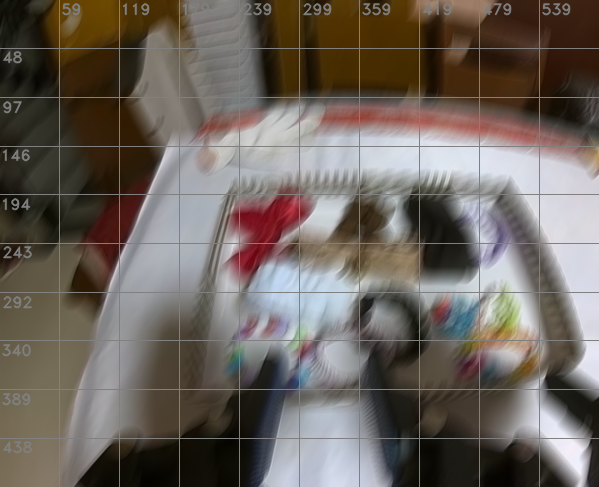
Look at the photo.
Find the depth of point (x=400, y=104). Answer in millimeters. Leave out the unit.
546
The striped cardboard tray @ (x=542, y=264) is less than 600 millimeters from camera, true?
yes
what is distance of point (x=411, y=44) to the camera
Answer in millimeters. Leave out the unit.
780
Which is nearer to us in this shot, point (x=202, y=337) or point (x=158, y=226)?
point (x=202, y=337)
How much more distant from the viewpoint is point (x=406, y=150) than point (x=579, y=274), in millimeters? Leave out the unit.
164
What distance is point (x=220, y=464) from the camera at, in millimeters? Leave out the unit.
63
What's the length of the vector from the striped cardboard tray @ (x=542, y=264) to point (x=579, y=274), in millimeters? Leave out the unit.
92
